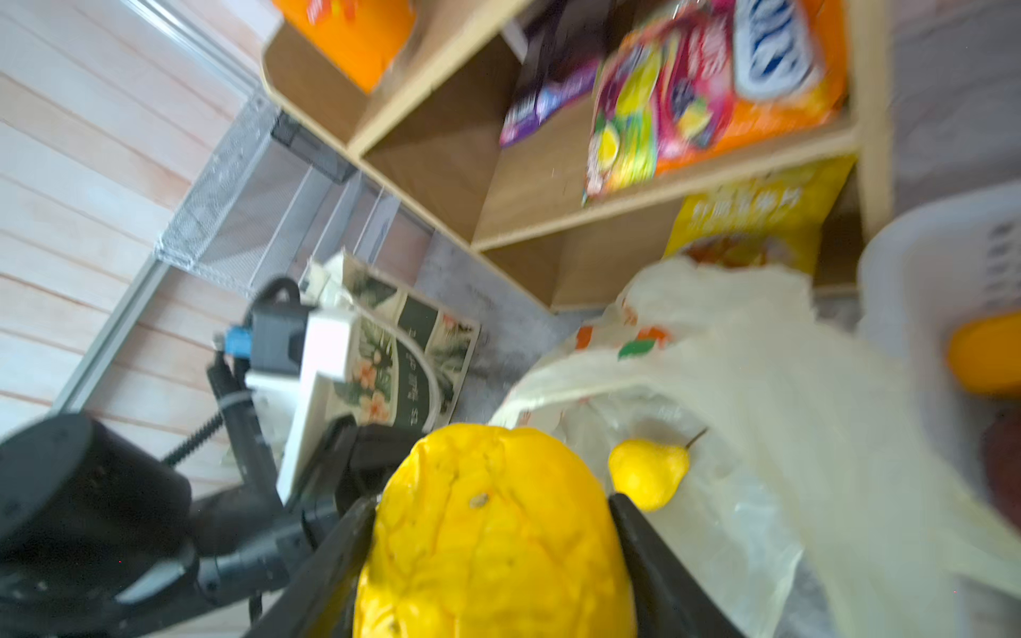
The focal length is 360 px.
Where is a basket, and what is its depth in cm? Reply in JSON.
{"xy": [905, 271], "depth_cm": 19.5}
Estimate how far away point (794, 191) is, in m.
0.297
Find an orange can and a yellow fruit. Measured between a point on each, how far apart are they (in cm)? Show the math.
Orange can: pixel (359, 32), depth ≈ 23.5 cm
Yellow fruit: pixel (494, 554), depth ≈ 7.0 cm
Difference in the image plane ≈ 23.4 cm
Depth difference = 23.5 − 7.0 = 16.5 cm
Total distance = √(difference in the image plane² + depth difference²) = √(23.4² + 16.5²) = 28.6 cm
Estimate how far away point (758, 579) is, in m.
0.259
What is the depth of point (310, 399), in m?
0.174
